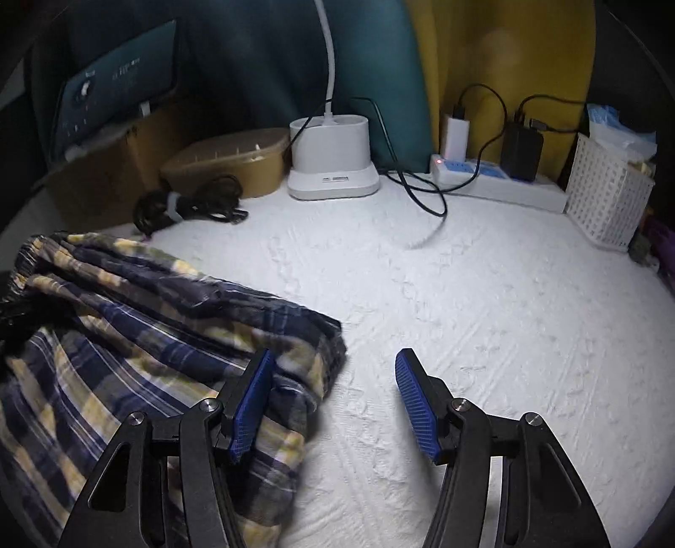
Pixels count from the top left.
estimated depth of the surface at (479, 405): 11.5 cm
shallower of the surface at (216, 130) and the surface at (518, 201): the surface at (518, 201)
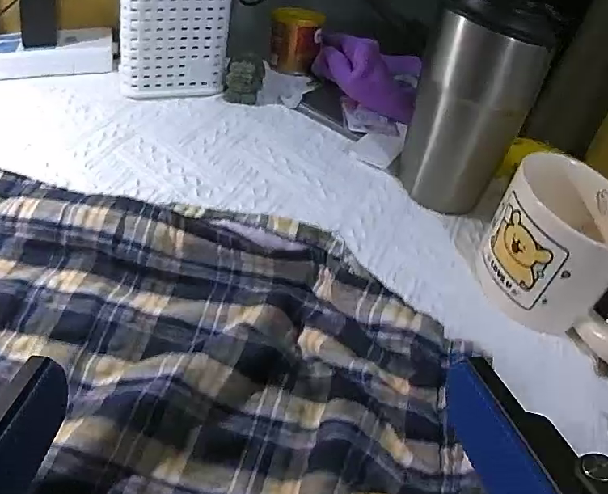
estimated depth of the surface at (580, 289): 27.5 cm
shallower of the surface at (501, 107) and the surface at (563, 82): the surface at (501, 107)
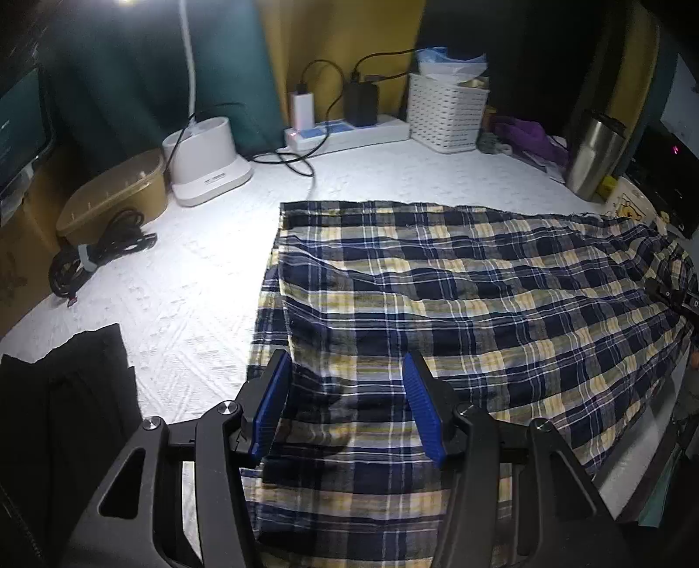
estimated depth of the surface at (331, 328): 16.1 cm
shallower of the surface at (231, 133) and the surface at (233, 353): the surface at (233, 353)
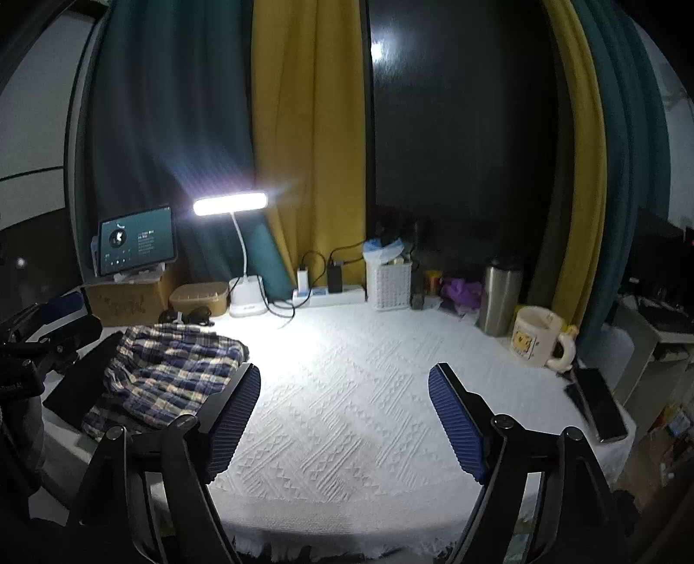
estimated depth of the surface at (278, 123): 47.9 cm
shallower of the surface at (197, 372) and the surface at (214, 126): the surface at (197, 372)
